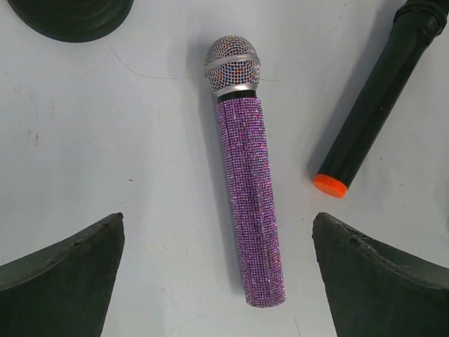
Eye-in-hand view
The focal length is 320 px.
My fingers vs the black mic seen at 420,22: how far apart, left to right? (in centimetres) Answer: 20.2 cm to the right
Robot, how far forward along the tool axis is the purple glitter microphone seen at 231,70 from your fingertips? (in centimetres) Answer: approx. 16.2 cm
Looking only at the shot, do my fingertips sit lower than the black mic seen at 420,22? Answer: yes
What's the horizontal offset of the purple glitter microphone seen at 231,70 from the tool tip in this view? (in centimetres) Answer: 1.0 cm to the right
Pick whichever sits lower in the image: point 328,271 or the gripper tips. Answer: point 328,271
